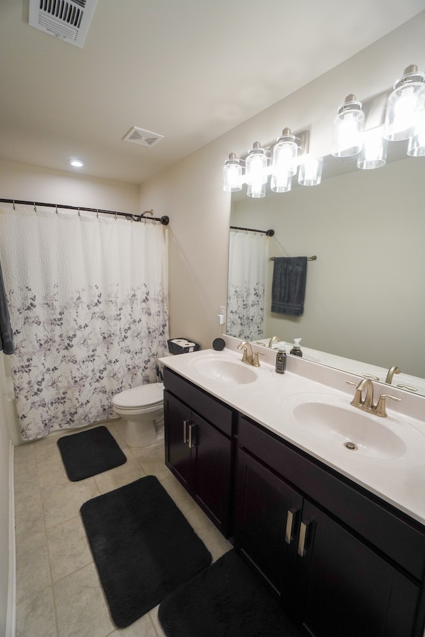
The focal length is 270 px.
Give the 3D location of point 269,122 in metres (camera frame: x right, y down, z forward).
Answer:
(0.34, -1.17, 1.59)

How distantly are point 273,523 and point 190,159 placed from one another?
2499 mm

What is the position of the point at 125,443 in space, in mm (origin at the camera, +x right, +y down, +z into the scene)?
(-754, 1081, 2303)

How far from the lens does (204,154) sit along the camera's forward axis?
209 centimetres

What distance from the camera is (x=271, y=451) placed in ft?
3.43

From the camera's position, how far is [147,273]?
265 centimetres

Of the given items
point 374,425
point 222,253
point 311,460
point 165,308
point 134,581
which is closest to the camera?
point 311,460

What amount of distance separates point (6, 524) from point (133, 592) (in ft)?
2.39

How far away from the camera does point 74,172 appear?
9.22ft

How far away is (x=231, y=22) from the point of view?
1069 millimetres

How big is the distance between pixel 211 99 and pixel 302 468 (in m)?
1.91

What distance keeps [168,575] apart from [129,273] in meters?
2.18

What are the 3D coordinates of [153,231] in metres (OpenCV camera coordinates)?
(-0.58, -0.85, 2.61)

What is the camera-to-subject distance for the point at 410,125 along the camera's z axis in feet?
3.33

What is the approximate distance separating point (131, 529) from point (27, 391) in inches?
54.7

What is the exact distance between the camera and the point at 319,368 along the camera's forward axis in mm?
1434

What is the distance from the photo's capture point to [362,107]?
118 cm

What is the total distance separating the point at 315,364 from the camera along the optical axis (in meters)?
1.45

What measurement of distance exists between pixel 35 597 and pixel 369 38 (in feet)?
9.30

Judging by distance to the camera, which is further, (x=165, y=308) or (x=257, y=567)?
(x=165, y=308)

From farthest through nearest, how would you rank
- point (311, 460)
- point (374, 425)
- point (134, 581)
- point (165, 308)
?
1. point (165, 308)
2. point (134, 581)
3. point (374, 425)
4. point (311, 460)

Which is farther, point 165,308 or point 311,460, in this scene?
point 165,308

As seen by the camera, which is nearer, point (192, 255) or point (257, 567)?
point (257, 567)
